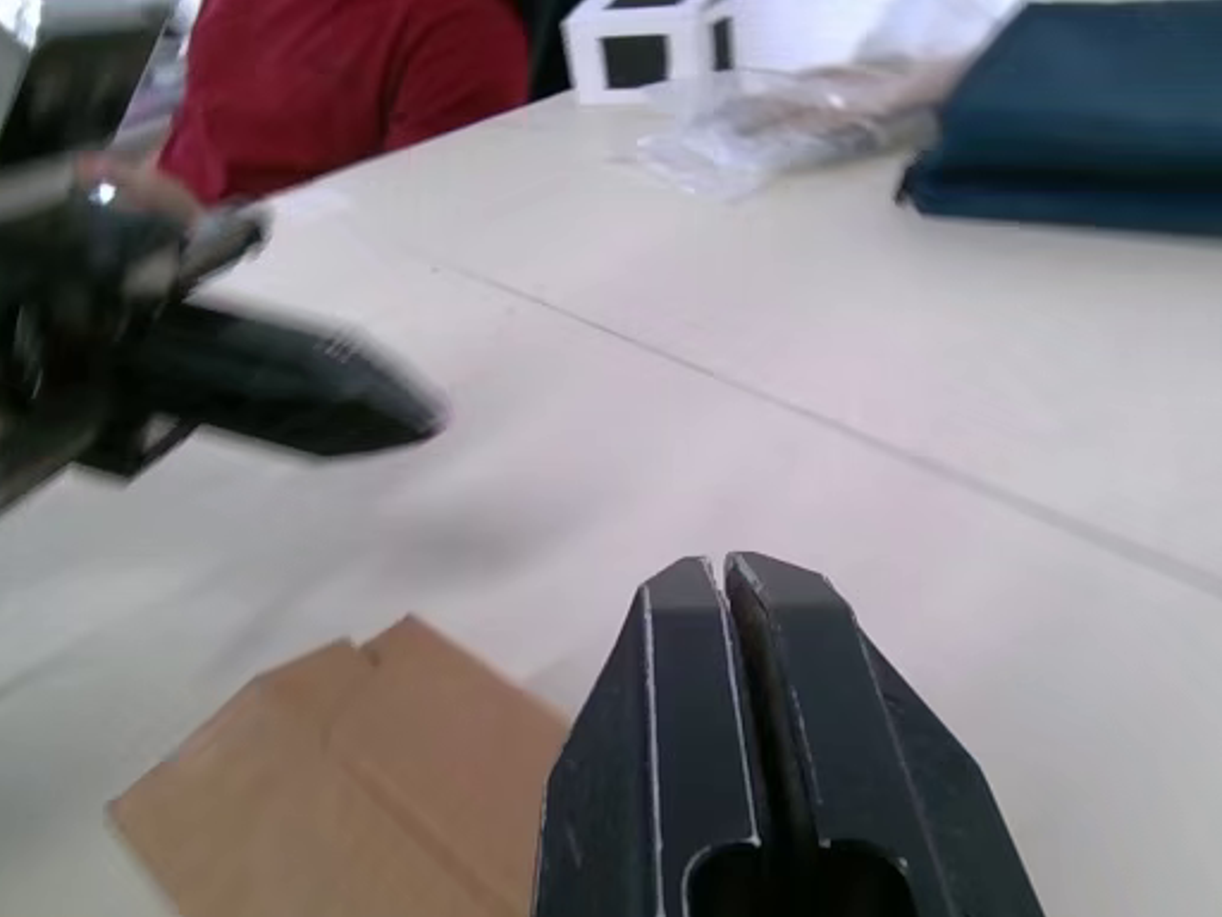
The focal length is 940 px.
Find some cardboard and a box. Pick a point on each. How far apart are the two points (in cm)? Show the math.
Cardboard: at (337, 834), depth ≈ 15.5 cm
Box: at (628, 44), depth ≈ 69.3 cm
Offset in the image plane ≈ 43.7 cm
Depth offset = 69.3 − 15.5 = 53.8 cm
Straight-line distance = √(offset in the image plane² + depth offset²) = √(43.7² + 53.8²) = 69.3 cm
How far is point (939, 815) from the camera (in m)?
0.06
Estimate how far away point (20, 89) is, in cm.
17.7
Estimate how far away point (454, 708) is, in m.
0.18
